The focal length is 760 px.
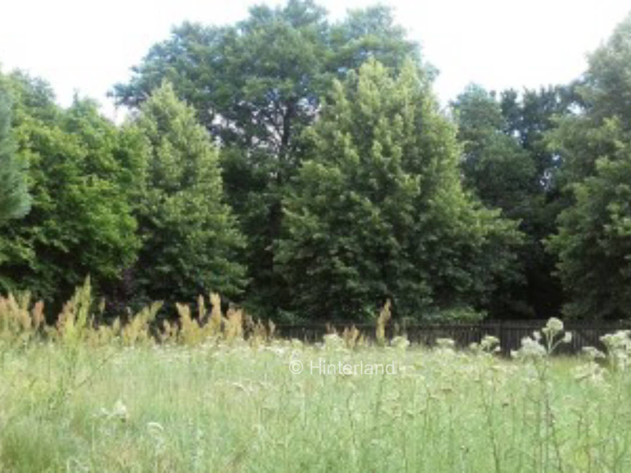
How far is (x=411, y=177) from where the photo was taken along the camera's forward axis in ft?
76.1

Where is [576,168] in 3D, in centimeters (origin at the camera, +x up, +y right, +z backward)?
(202, 780, -2239)

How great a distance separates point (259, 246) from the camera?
92.0 feet

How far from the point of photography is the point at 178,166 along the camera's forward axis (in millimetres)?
24358

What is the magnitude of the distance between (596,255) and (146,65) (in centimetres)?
2003

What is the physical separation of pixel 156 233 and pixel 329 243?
5.47 m

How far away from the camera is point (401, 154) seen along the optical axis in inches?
896

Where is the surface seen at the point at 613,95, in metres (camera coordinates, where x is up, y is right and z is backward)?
(4.06, 8.58, -21.52)

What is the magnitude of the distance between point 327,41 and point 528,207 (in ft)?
34.9

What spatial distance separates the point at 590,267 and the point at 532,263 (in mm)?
7255

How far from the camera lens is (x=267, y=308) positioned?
85.5 ft

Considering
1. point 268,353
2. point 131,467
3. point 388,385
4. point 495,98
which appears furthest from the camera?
point 495,98

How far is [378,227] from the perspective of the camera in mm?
21980

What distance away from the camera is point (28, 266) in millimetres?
20092

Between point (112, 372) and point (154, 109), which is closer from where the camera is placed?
point (112, 372)

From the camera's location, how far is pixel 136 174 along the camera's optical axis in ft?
75.6

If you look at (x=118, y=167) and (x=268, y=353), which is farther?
(x=118, y=167)

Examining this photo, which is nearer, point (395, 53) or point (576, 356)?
point (576, 356)

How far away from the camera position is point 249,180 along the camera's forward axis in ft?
96.1

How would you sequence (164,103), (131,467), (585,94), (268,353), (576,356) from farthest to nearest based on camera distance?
(164,103), (585,94), (576,356), (268,353), (131,467)

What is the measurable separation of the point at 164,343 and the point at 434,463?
16.7 ft

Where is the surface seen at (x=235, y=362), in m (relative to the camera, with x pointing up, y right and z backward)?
(-1.17, -0.74, -7.07)

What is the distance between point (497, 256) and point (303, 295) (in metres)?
7.09
